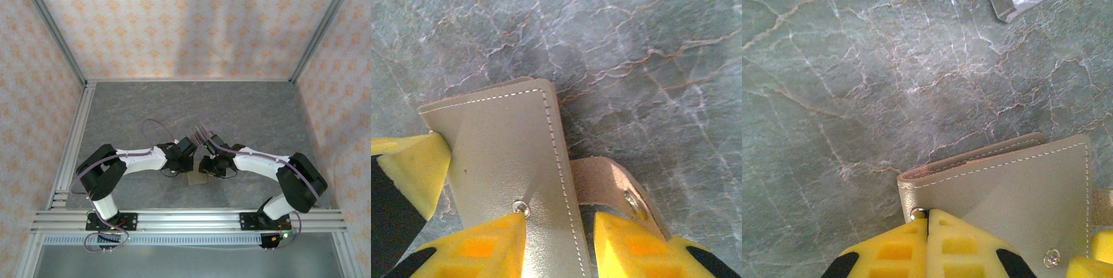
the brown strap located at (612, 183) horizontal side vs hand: right
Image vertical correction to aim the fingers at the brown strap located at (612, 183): up
